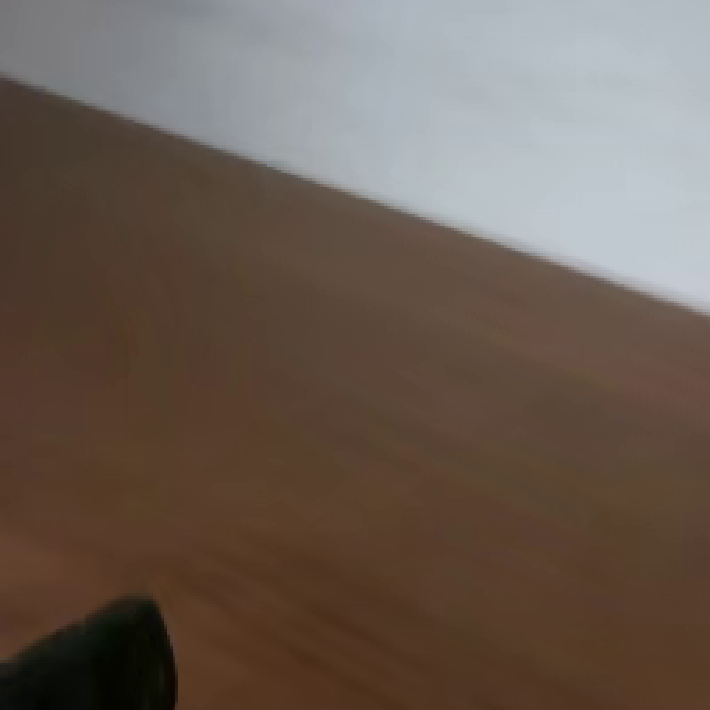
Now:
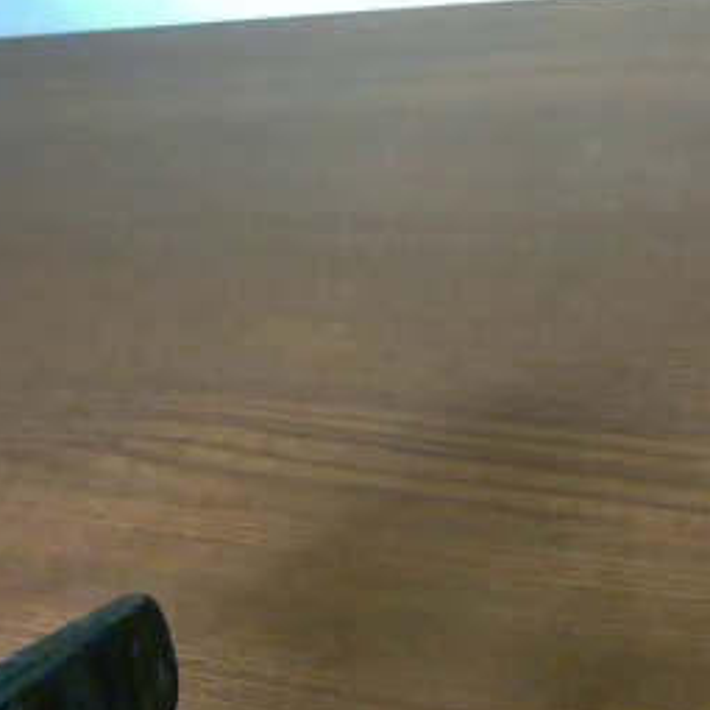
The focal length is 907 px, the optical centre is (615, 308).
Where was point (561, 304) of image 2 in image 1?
[574, 584]
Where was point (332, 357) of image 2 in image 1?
[381, 559]
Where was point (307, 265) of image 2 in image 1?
[379, 463]
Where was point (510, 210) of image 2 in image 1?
[555, 478]
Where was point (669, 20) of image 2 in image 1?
out of view
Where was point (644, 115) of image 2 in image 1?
[682, 433]
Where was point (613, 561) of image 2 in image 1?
out of view
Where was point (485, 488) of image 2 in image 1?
out of view
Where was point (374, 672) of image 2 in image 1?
out of view
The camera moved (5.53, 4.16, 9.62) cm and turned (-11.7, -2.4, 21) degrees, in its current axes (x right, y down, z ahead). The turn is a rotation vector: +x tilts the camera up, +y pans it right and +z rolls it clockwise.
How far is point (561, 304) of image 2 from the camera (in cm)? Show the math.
In image 1: (574, 584)
Lens distortion: small
Corrected for the turn = (574, 584) rotated by (11.7, 2.4, -21) degrees = (677, 385)
Disparity in x = 677 - 561 = 116 px
Pixels from centre = 677 - 615 = 62 px
Depth = (focal length × move right - pixels from centre × move ahead) / disparity = (907 × 5.53 - 62 × 9.62) / 116 = (5015.71 - 596.44) / 116 = 4419.27 / 116 = 38.1 cm
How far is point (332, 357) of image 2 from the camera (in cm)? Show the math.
In image 1: (381, 559)
Lens distortion: small
Corrected for the turn = (381, 559) rotated by (11.7, 2.4, -21) degrees = (497, 427)
Disparity in x = 497 - 332 = 165 px
Pixels from centre = 497 - 615 = -118 px
Depth = (focal length × move right - pixels from centre × move ahead) / disparity = (907 × 5.53 - (-118) × 9.62) / 165 = (5015.71 - (-1135.16)) / 165 = 6150.87 / 165 = 37.3 cm
